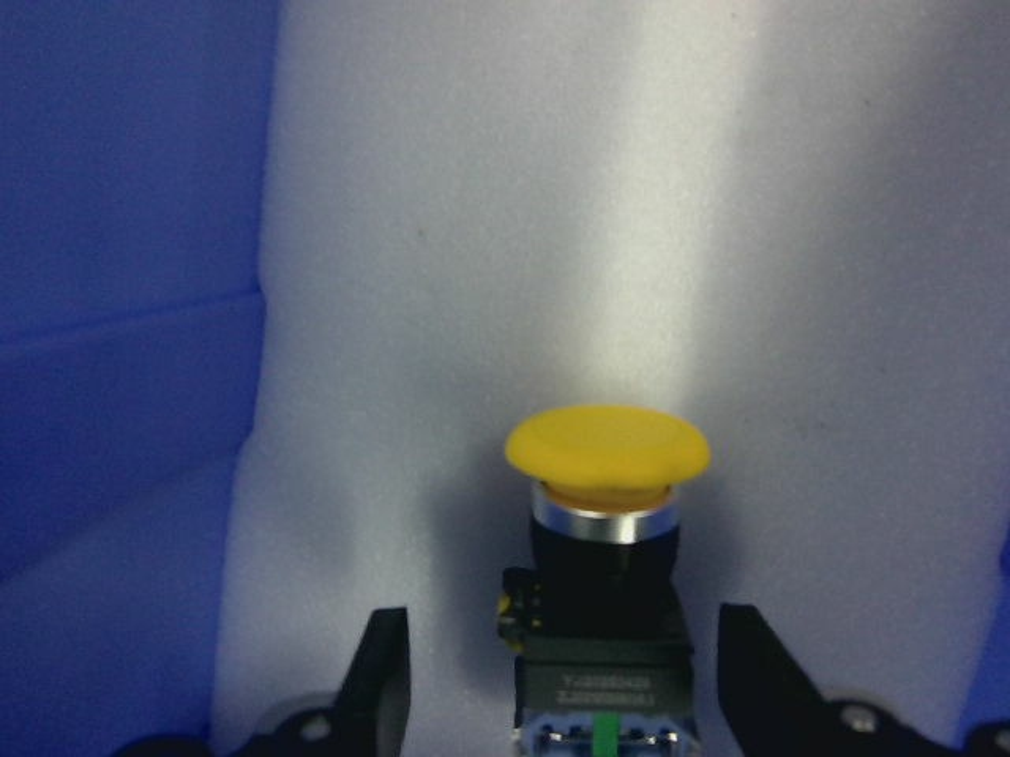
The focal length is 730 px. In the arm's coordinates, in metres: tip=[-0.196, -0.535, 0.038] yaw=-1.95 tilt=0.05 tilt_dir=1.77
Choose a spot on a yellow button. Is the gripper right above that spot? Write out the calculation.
Yellow button: pixel (606, 451)
Going straight down, the gripper lands at: (563, 647)
Error right in the image: about 0.010 m
Error up in the image: about 0.043 m
Image right, in the arm's axes = (cos(yaw), sin(yaw)) = (cos(-1.95), sin(-1.95)) = (-0.370, -0.929)
Image up, in the arm's axes = (-sin(yaw), cos(yaw)) = (0.929, -0.370)
Move = error right * image right + error up * image up = 0.010 * (-0.370, -0.929) + 0.043 * (0.929, -0.370) = (0.036, -0.025) m
Target = tip + move = (-0.196, -0.535) + (0.036, -0.025) = (-0.160, -0.560) m
Distance to move = sqrt(0.036^2 + (-0.025)^2) = 0.044 m
Lined up (within 0.02 m)? 0.044 >= 0.02, so no
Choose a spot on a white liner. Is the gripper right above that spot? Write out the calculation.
White liner: pixel (474, 237)
Going straight down, the gripper lands at: (563, 647)
Error right in the image: about -0.018 m
Error up in the image: about 0.090 m
Image right, in the arm's axes = (cos(yaw), sin(yaw)) = (cos(-1.95), sin(-1.95)) = (-0.370, -0.929)
Image up, in the arm's axes = (-sin(yaw), cos(yaw)) = (0.929, -0.370)
Move = error right * image right + error up * image up = -0.018 * (-0.370, -0.929) + 0.090 * (0.929, -0.370) = (0.090, -0.017) m
Target = tip + move = (-0.196, -0.535) + (0.090, -0.017) = (-0.106, -0.552) m
Distance to move = sqrt(0.090^2 + (-0.017)^2) = 0.092 m
Lined up (within 0.02 m)? 0.092 >= 0.02, so no
